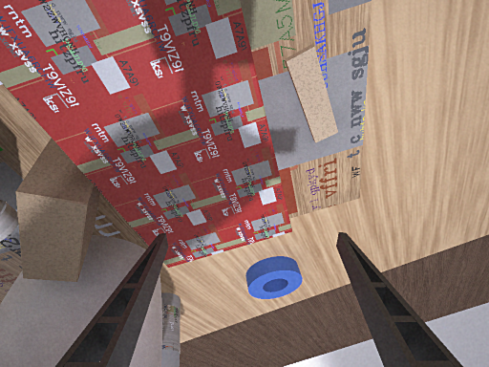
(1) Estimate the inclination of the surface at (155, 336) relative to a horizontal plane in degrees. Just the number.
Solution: 87
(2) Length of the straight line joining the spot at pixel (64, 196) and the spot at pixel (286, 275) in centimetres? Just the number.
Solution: 24.8
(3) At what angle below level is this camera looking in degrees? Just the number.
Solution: 47
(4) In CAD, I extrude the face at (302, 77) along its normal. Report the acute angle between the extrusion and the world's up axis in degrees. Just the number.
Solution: 0
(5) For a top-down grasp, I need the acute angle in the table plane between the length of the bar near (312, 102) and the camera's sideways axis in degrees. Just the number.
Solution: 64
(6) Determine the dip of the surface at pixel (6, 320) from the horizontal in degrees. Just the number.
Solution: 87
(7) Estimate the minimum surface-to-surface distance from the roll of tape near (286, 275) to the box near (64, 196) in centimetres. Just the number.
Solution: 17.8
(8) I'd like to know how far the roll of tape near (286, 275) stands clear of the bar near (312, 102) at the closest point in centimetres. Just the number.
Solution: 16.3
